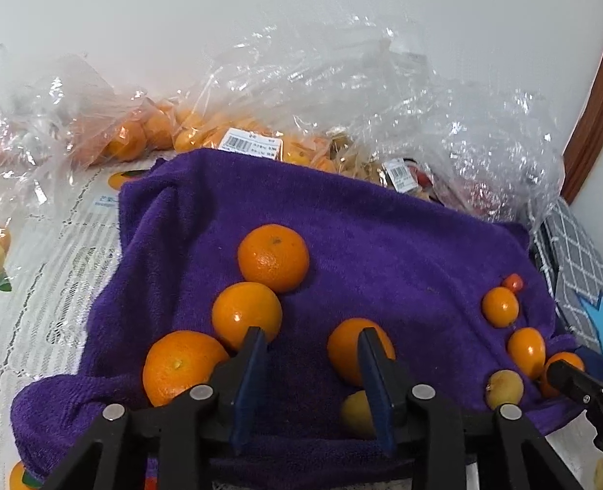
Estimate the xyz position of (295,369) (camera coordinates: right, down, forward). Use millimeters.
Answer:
(-3, 63, 143)

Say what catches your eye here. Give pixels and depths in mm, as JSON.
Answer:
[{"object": "tiny red fruit", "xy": [513, 282], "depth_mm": 234}, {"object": "rumpled purple towel", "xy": [366, 233], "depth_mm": 251}, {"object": "small yellow fruit", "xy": [358, 413], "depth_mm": 115}]

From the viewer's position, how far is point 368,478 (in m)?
0.099

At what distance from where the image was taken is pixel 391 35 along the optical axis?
0.700ft

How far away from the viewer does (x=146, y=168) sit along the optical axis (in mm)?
250

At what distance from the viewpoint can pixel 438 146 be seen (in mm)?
319

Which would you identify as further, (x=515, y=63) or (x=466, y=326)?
(x=515, y=63)

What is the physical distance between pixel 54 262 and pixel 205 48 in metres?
0.287

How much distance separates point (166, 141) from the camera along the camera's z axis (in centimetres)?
27.7

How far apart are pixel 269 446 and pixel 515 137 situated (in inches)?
14.43

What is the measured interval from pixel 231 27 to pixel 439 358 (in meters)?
0.391

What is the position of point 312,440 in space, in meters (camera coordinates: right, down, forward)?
(0.004, 0.070, 0.091)

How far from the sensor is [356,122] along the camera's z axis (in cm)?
31.7

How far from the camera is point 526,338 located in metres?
0.166

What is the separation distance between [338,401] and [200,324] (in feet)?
0.269

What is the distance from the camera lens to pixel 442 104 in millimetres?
303

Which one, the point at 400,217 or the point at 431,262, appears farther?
the point at 400,217
